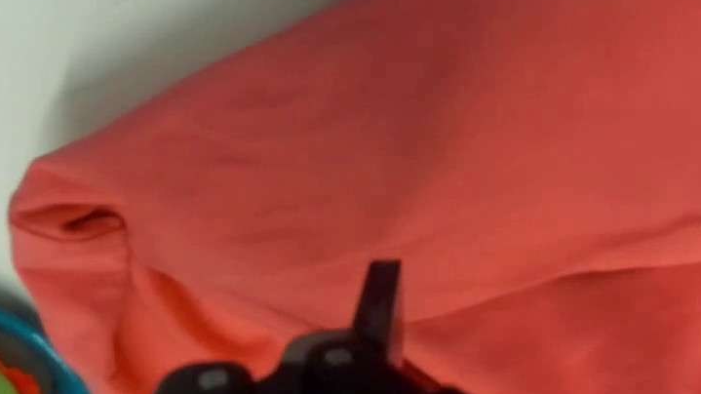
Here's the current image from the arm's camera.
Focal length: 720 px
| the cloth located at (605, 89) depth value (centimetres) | 16 |
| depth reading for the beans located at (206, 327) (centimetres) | can't see any beans |
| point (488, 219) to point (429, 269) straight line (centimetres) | 2 |
